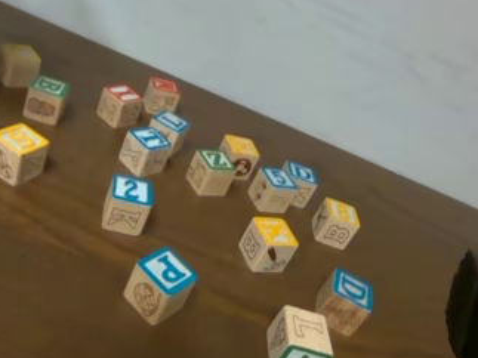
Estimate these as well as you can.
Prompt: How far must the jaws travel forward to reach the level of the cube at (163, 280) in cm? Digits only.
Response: 15.9

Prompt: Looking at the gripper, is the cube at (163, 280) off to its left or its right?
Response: left

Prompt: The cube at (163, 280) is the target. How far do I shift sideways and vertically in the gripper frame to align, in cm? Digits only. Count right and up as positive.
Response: [-2.5, -11.7]

